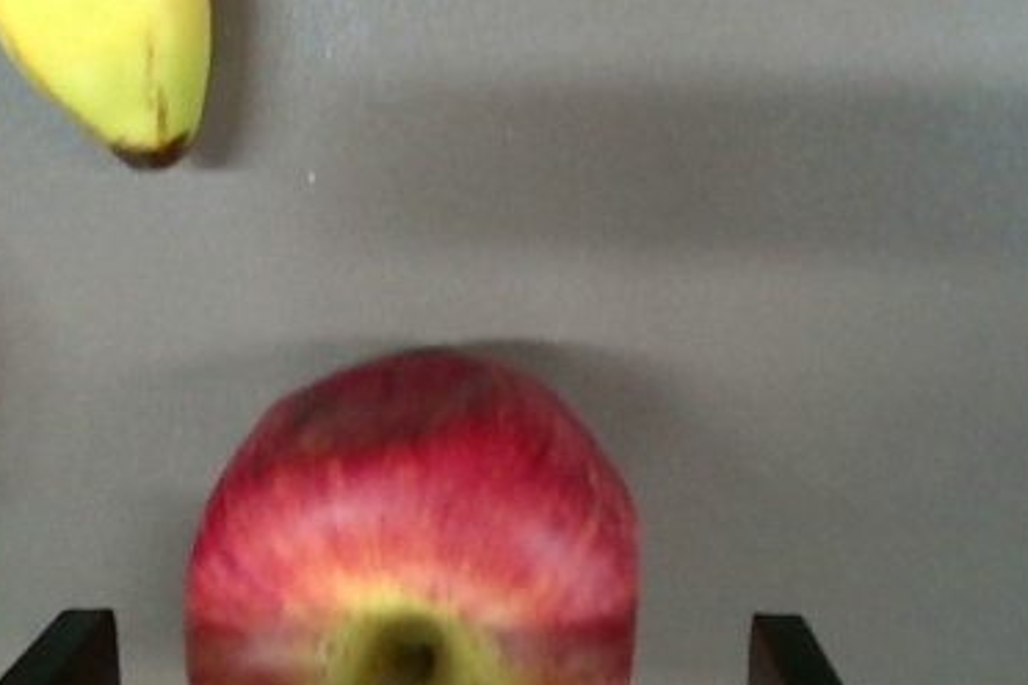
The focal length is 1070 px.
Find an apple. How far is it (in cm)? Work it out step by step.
Position in the image: (410, 603)
Edge pixels: (186, 609), (636, 609)
Span in the image = 636 - 186 = 450 px
True span ≈ 6.1 cm
Distance = focal length × true span / span in the image = 1070 × 6.1 / 450 = 14.5 cm
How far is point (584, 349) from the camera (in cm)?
19.6
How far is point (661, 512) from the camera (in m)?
0.201
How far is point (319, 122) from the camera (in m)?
0.189
